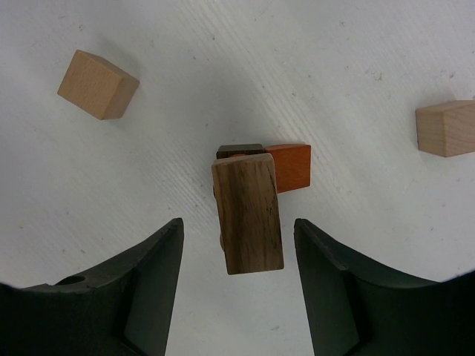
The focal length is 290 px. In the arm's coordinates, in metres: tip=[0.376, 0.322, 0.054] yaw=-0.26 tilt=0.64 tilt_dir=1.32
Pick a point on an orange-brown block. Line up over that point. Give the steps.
Orange-brown block: at (292, 159)
Where the gripper would land: (240, 217)
Gap right in the picture ≈ 0.034 m
Gap up in the picture ≈ 0.023 m
Picture right, in the arm's axes = (cos(yaw), sin(yaw)) = (cos(-0.26), sin(-0.26)) = (0.966, -0.257)
Picture up, in the arm's axes = (-sin(yaw), cos(yaw)) = (0.257, 0.966)
Move = gap right × picture right + gap up × picture up = 0.034 × (0.966, -0.257) + 0.023 × (0.257, 0.966) = (0.039, 0.013) m
New position = tip + move = (0.376, 0.322) + (0.039, 0.013) = (0.415, 0.335) m
Distance to move = √(0.039² + 0.013²) = 0.041 m
Lined up already (within 0.02 m)? 0.041 ≥ 0.02, so no
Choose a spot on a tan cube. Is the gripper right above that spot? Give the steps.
Tan cube: at (96, 85)
Where the gripper would land: (240, 217)
Gap right in the picture ≈ -0.084 m
Gap up in the picture ≈ 0.068 m
Picture right, in the arm's axes = (cos(yaw), sin(yaw)) = (cos(-0.26), sin(-0.26)) = (0.966, -0.257)
Picture up, in the arm's axes = (-sin(yaw), cos(yaw)) = (0.257, 0.966)
Move = gap right × picture right + gap up × picture up = -0.084 × (0.966, -0.257) + 0.068 × (0.257, 0.966) = (-0.064, 0.087) m
New position = tip + move = (0.376, 0.322) + (-0.064, 0.087) = (0.312, 0.409) m
Distance to move = √((-0.064)² + 0.087²) = 0.108 m
Lined up (within 0.02 m)? 0.108 ≥ 0.02, so no
